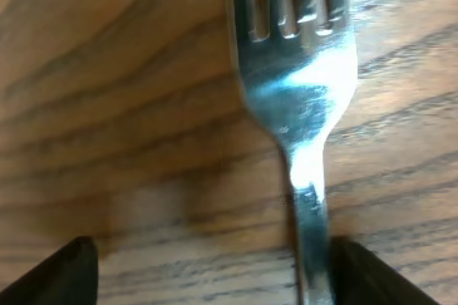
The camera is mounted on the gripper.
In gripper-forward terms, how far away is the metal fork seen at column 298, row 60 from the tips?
12 mm.

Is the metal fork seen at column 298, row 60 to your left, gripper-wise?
No.

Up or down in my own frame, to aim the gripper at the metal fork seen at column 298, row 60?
Up.

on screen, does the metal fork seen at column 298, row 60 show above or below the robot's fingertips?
Above.

